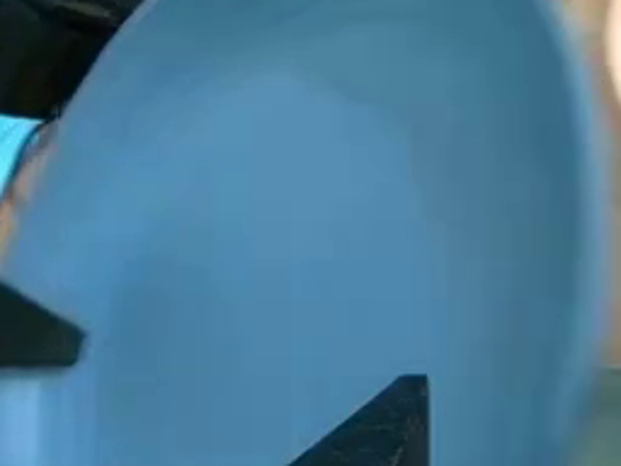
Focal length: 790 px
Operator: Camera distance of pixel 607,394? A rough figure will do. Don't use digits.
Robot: thirty-five centimetres
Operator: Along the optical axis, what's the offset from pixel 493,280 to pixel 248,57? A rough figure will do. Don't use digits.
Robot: eight centimetres
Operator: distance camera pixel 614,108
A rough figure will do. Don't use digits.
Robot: thirty-eight centimetres
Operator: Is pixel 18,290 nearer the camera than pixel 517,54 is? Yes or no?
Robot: no
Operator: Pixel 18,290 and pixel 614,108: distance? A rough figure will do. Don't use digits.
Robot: twenty-eight centimetres
